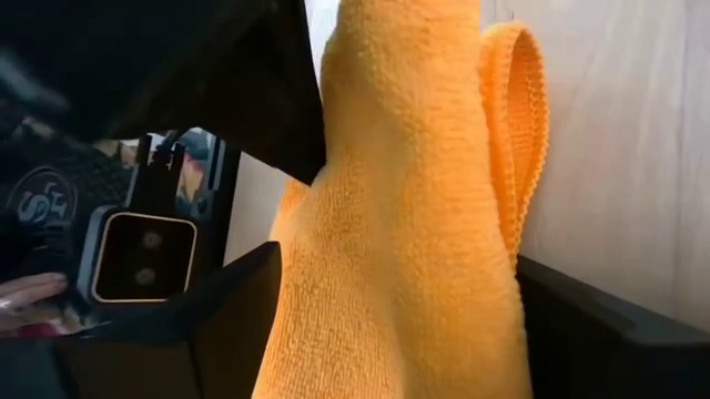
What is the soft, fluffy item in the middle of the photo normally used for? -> Wiping or drying
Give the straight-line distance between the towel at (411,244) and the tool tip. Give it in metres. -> I'd put it at 0.030 meters.
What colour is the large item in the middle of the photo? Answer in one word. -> Orange
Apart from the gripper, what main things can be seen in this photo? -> Towel, pale wood-look surface, black device, part of a hand
